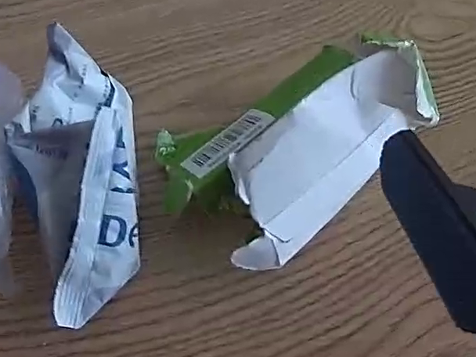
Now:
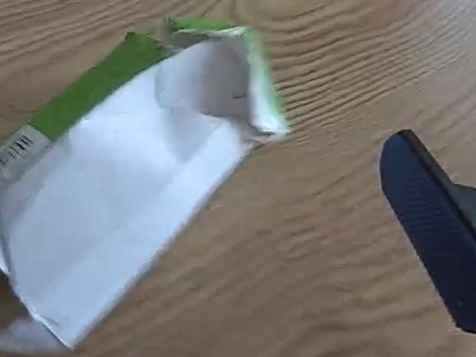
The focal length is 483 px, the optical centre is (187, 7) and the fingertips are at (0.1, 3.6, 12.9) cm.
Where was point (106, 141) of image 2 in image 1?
[316, 117]
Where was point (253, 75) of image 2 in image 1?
[418, 76]
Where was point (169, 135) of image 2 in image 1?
[359, 116]
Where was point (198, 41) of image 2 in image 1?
[379, 50]
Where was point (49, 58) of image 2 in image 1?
[254, 66]
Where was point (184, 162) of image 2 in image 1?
[370, 136]
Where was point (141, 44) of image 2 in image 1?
[337, 52]
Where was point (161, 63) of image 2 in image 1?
[355, 65]
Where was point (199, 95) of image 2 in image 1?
[380, 89]
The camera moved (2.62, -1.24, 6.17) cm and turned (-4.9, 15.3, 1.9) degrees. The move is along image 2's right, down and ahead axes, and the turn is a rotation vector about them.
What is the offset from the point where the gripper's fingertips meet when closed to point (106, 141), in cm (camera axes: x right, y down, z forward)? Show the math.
In image 1: (316, 117)
Lens distortion: too large to triangulate
Depth by eye: about 13.4 cm
Right of the camera = (x - centre x) * depth / focal length = (106 - 187) * 13.4 / 483 = -2.2 cm
Down from the camera = (y - centre y) * depth / focal length = (141 - 7) * 13.4 / 483 = 3.7 cm
From the fingertips = (right, down, depth) - fingertips = (-2.2, 3.7, 13.4) - (0.1, 3.6, 12.9) = (-2.3, 0.1, 0.5) cm
Between the fingers? maybe
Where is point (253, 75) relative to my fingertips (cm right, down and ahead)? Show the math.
In image 1: (418, 76)
Lens distortion: too large to triangulate
Depth by eye: about 15.7 cm
Right of the camera = (x - centre x) * depth / focal length = (253 - 187) * 15.7 / 483 = 2.1 cm
Down from the camera = (y - centre y) * depth / focal length = (75 - 7) * 15.7 / 483 = 2.2 cm
From the fingertips = (right, down, depth) - fingertips = (2.1, 2.2, 15.7) - (0.1, 3.6, 12.9) = (2.0, -1.4, 2.8) cm
Between the fingers? no
